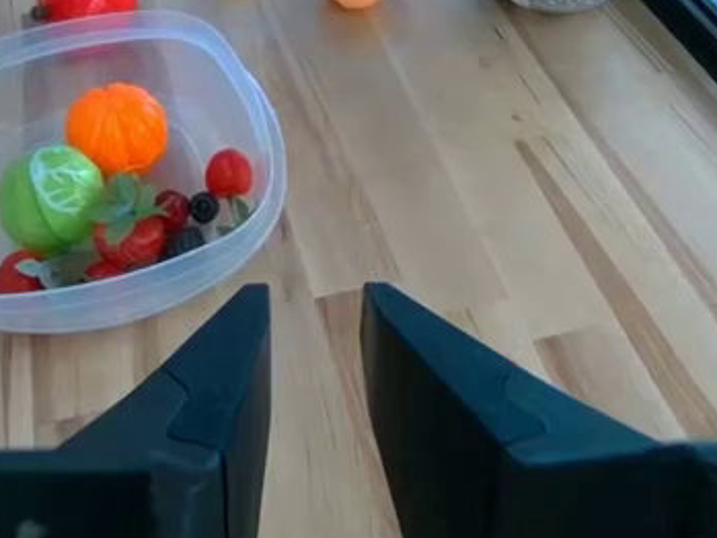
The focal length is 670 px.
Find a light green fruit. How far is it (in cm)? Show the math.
Position in the image: (50, 187)
Edge pixels: (30, 247), (66, 146)
Span in pixels = sqrt((66 - 30)^2 + (247 - 146)^2) = 107 px
Physical span: about 4.8 cm
Distance from the camera = focal length * physical span / span in pixels = 670 * 4.8 / 107 = 30.1 cm
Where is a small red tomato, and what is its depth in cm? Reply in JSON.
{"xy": [229, 177], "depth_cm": 33.1}
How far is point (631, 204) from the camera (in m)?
0.351
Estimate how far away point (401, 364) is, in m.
0.083
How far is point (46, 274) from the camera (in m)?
0.298
